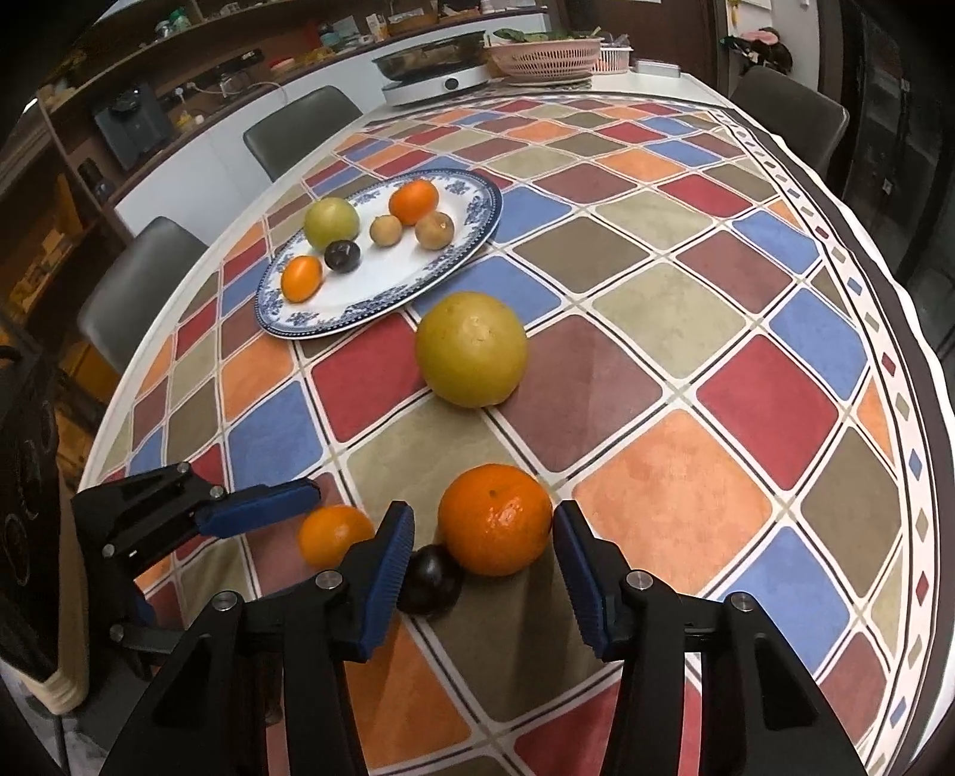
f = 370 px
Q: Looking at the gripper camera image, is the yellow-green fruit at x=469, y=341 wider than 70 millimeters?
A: No
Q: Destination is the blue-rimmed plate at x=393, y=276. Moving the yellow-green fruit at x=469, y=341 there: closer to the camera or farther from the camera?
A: Farther
